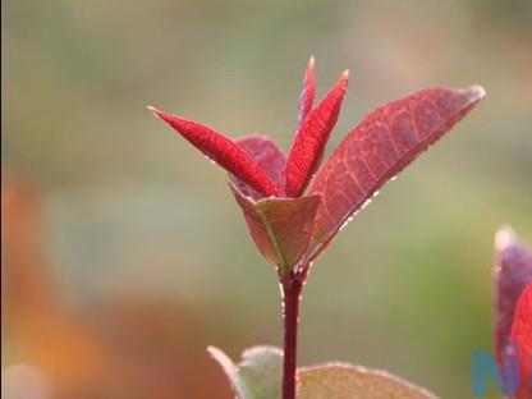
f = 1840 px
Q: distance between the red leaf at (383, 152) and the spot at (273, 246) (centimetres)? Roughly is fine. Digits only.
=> 2
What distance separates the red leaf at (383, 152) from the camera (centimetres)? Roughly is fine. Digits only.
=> 24
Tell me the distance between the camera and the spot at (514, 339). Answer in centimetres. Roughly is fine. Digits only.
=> 26
